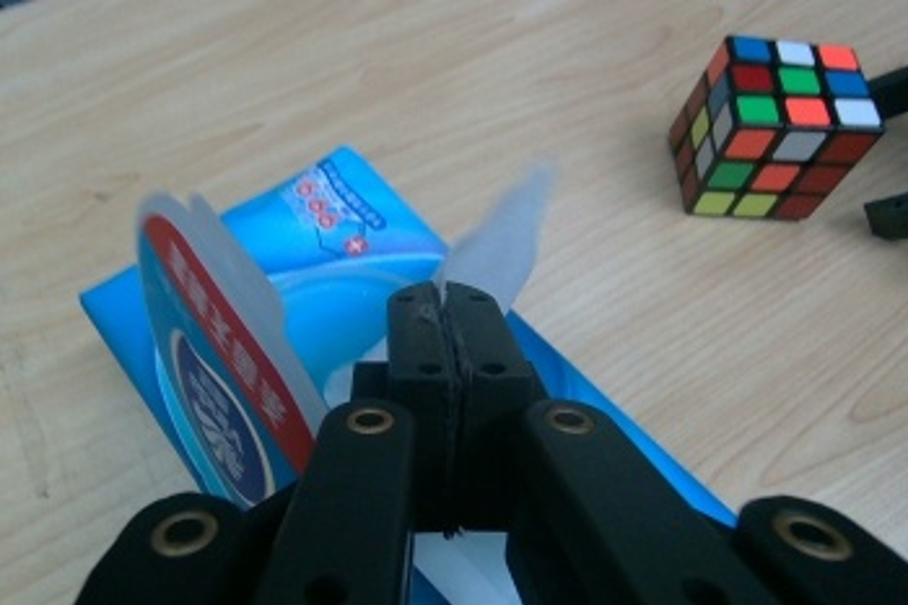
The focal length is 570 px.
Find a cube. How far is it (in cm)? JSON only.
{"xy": [779, 123], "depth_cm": 22.5}
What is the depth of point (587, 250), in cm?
26.6
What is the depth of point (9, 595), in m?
0.201
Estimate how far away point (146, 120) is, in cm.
32.1
